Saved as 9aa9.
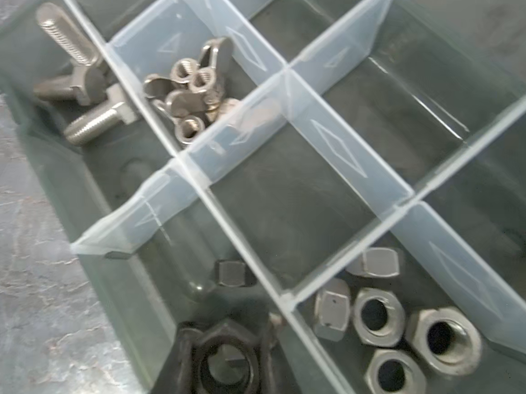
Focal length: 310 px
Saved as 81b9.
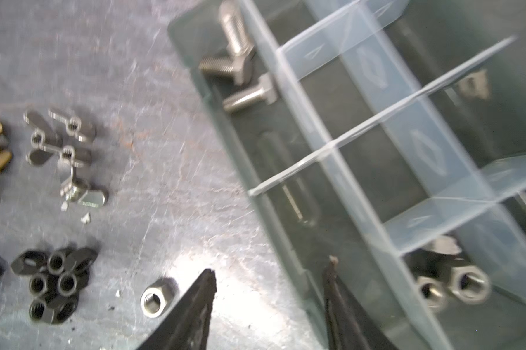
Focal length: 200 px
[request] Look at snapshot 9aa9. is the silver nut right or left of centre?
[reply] Right
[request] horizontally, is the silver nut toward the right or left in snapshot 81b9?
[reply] Right
